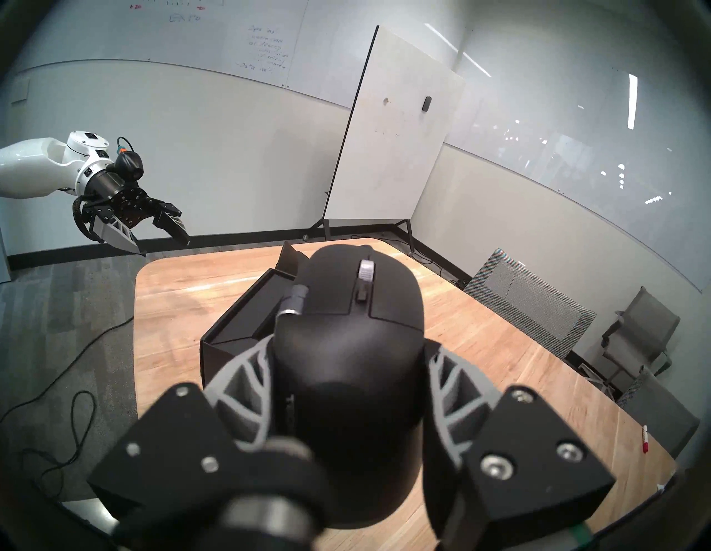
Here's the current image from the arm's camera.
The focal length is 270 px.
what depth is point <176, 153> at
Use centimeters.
153.8 cm
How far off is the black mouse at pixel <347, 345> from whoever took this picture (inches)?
3.7 in
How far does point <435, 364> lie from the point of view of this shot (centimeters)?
9.8 cm
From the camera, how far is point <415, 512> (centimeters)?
35.3 cm
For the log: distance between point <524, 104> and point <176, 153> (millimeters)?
2788 mm
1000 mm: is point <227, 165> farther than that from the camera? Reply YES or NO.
YES
